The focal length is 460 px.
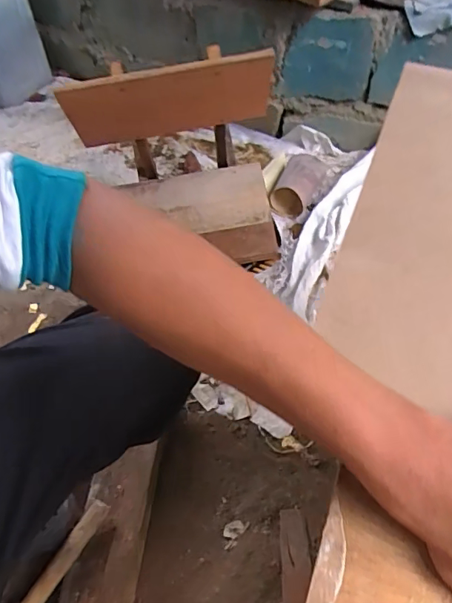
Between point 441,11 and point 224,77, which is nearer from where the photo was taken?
point 224,77

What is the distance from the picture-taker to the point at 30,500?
1.625ft

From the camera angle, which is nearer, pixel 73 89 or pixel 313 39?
pixel 73 89

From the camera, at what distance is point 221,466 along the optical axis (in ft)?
2.687

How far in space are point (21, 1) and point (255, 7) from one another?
721 millimetres

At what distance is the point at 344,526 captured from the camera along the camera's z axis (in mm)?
232

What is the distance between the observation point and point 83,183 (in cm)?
28.0

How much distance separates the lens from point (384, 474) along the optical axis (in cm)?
20.9

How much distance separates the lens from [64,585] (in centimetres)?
67.7

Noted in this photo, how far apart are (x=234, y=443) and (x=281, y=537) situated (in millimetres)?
180

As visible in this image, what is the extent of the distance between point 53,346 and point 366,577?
0.387m

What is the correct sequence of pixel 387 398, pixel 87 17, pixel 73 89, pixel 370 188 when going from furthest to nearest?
pixel 87 17
pixel 73 89
pixel 370 188
pixel 387 398

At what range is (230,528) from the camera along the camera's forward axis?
29.45 inches

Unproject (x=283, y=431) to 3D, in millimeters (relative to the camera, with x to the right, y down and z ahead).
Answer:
(106, 239, 834)

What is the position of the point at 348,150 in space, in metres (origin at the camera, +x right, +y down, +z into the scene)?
(0.355, -0.432, 1.344)

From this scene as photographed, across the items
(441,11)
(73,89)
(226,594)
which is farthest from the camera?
(441,11)

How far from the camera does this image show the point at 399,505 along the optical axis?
0.209m

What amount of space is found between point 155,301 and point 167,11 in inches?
51.49

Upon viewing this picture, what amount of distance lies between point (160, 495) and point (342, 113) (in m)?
1.079

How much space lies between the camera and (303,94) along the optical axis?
1285 mm

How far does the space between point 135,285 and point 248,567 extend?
2.048ft

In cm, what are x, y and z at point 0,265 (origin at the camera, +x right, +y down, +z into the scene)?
(-12.1, -1.9, 25.4)
